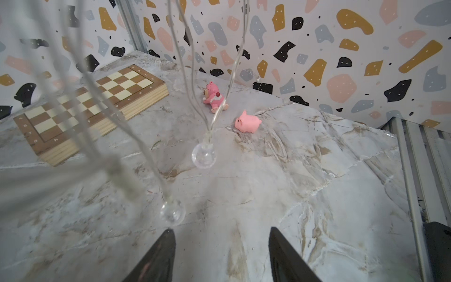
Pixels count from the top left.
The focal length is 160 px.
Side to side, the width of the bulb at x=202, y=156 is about 4.0 centimeters.
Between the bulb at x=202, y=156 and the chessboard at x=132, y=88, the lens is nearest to the bulb.
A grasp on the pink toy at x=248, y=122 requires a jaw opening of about 4.0 centimeters.
